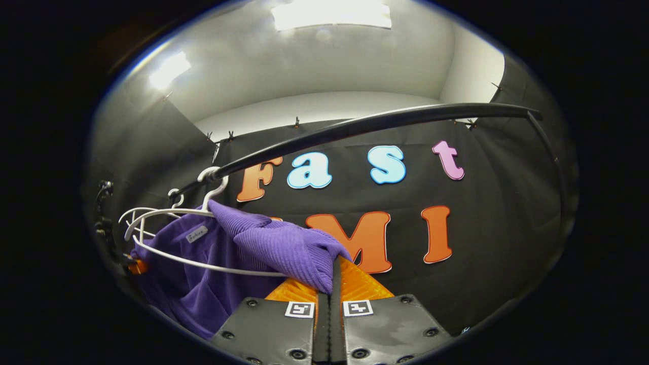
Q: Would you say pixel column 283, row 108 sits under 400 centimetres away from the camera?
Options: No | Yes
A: Yes
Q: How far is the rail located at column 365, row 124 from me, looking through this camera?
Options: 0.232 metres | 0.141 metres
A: 0.141 metres
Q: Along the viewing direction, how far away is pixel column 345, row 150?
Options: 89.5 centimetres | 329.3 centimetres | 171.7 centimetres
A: 89.5 centimetres
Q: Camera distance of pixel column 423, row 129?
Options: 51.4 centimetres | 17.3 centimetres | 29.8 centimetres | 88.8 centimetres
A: 88.8 centimetres
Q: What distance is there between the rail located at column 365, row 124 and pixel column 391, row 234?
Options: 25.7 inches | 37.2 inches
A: 25.7 inches
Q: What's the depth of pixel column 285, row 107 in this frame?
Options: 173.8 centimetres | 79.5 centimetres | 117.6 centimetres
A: 173.8 centimetres
